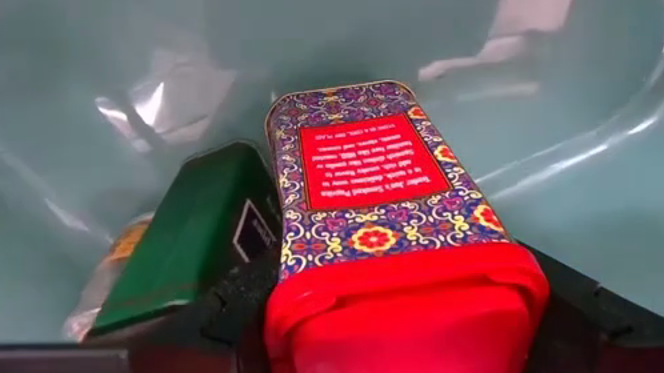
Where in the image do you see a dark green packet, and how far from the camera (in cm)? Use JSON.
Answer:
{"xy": [178, 239], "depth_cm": 11.1}

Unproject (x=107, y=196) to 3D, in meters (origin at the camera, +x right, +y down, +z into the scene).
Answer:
(-0.088, 0.004, 0.172)

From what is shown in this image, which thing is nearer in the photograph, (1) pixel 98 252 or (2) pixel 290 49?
(2) pixel 290 49

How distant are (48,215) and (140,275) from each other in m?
0.101

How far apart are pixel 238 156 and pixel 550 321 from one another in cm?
10.4

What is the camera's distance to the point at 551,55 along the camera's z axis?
0.139m

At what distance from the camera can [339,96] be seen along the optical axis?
122mm

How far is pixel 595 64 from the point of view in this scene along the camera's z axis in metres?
0.141

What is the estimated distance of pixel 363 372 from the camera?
0.222ft

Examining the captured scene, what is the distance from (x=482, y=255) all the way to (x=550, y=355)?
2.4cm

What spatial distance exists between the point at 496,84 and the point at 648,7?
51mm

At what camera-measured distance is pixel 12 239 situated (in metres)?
0.172

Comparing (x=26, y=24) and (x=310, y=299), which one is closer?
(x=310, y=299)

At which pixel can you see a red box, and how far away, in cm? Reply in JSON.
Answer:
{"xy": [390, 259], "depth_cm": 6.8}

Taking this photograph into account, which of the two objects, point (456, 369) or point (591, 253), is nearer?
point (456, 369)

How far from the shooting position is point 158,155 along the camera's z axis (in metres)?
0.162

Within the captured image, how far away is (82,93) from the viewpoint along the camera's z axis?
0.492 feet

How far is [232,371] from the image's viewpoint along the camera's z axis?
0.064 m

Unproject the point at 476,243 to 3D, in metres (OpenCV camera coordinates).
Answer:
(0.024, 0.009, 0.069)
